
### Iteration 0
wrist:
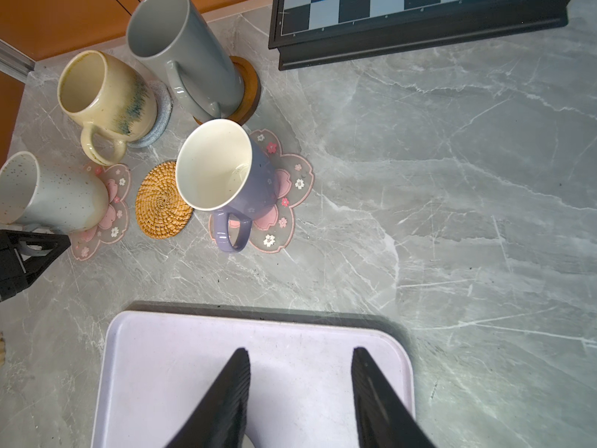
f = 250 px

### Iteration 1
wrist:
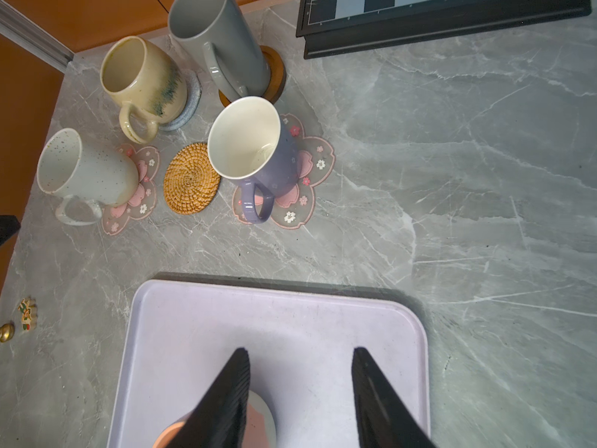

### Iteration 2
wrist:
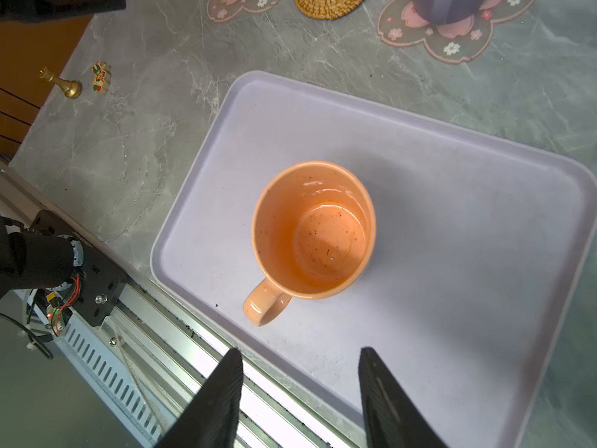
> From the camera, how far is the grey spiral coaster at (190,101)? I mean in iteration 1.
It's roughly 41.5 cm from the lens.
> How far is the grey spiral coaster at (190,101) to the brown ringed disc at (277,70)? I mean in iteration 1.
Looks like 15.9 cm.
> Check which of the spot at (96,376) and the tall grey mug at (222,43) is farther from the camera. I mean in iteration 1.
The spot at (96,376) is the farther one.
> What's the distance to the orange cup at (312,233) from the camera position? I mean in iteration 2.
It's about 25.7 cm away.
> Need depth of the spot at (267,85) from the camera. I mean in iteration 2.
That's 31.6 cm.
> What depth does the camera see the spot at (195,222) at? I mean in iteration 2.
Depth: 30.9 cm.
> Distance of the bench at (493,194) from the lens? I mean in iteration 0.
Somewhere near 24.6 cm.
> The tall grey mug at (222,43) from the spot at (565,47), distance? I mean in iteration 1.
Looks like 36.6 cm.
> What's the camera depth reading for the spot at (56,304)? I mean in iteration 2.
About 33.5 cm from the camera.
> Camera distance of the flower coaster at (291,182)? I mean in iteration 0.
Roughly 31.2 cm from the viewpoint.
